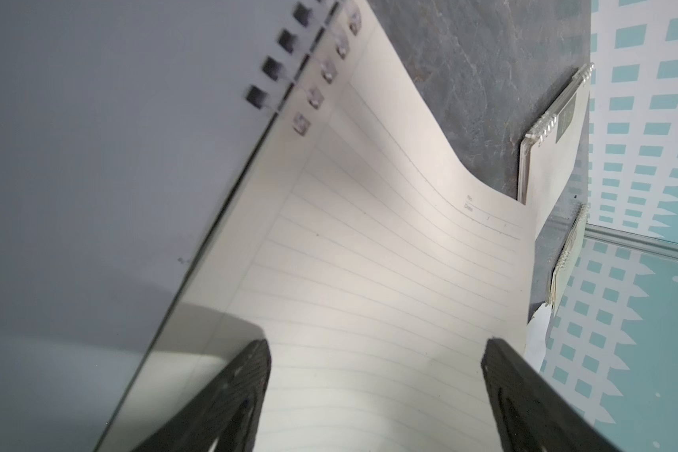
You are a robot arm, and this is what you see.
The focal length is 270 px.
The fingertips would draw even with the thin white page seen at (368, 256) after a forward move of 0.044 metres.
